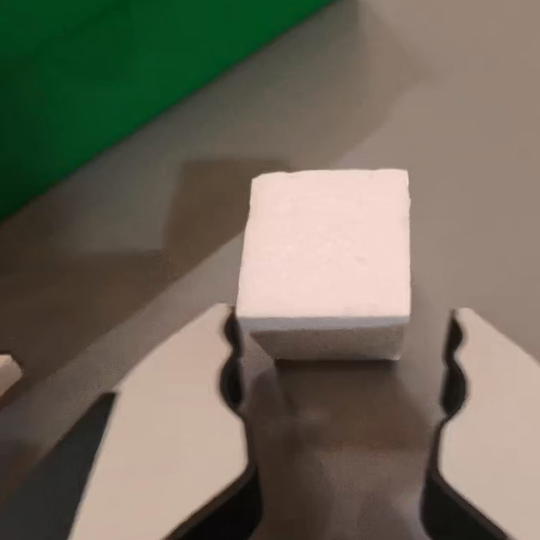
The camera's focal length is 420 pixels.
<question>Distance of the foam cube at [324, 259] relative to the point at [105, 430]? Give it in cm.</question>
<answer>6.9 centimetres</answer>
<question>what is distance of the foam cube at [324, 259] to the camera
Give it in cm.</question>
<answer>The depth is 12.2 centimetres.</answer>
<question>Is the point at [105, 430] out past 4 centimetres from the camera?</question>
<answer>yep</answer>
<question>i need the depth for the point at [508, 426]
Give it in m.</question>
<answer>Looks like 0.072 metres.</answer>
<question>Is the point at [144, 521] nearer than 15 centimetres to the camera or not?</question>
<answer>yep</answer>
